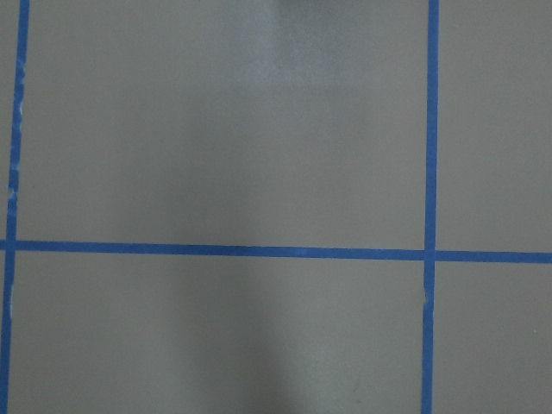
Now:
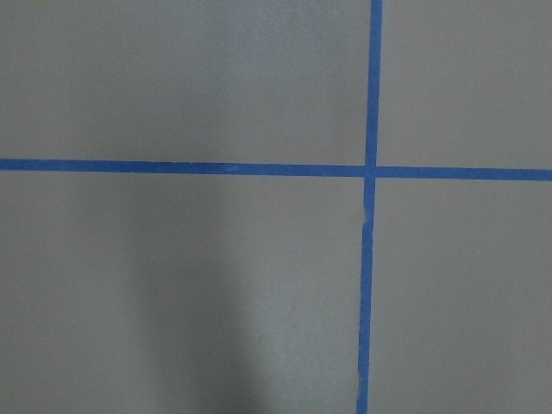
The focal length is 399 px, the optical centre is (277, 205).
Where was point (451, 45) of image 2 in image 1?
[503, 139]
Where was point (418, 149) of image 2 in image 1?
[475, 234]
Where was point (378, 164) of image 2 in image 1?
[437, 248]
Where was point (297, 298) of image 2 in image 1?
[361, 374]
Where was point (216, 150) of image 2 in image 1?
[287, 234]
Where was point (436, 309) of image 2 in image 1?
[496, 387]
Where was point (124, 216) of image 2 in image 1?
[202, 293]
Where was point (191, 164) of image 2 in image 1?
[264, 247]
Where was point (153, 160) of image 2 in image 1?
[230, 243]
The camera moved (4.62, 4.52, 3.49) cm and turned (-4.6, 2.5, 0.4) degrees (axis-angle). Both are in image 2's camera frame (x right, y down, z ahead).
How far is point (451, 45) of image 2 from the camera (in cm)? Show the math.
In image 1: (503, 139)
Lens distortion: small
With the camera's turn undone = (503, 139) rotated by (4.6, -2.5, -0.4) degrees = (483, 106)
Parallax in y = 106 - 45 = 61 px
Pixels from centre = 106 - 205 = -99 px
Depth = (focal length × move down - pixels from centre × move ahead) / parallax = (399 × 4.52 - (-99) × 3.49) / 61 = (1803.48 - (-345.51)) / 61 = 2148.99 / 61 = 35.2 cm
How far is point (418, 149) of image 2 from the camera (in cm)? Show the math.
In image 1: (475, 234)
Lens distortion: small
With the camera's turn undone = (475, 234) rotated by (4.6, -2.5, -0.4) degrees = (453, 200)
Parallax in y = 200 - 149 = 51 px
Pixels from centre = 200 - 205 = -5 px
Depth = (focal length × move down - pixels from centre × move ahead) / parallax = (399 × 4.52 - (-5) × 3.49) / 51 = (1803.48 - (-17.45)) / 51 = 1820.93 / 51 = 35.7 cm
